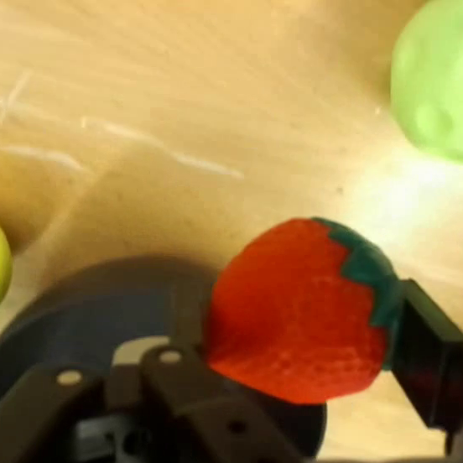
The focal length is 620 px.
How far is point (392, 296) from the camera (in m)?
0.15
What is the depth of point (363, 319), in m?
0.14
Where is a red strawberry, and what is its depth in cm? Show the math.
Pixel: (306, 294)
Edges: (276, 396), (332, 223)
Apparent span = √((332 - 276)² + (396 - 223)²) = 182 px
Actual span ≈ 4.5 cm
Depth = focal length · actual span / apparent span = 620 · 4.5 / 182 = 15.3 cm
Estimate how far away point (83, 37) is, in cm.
24.9
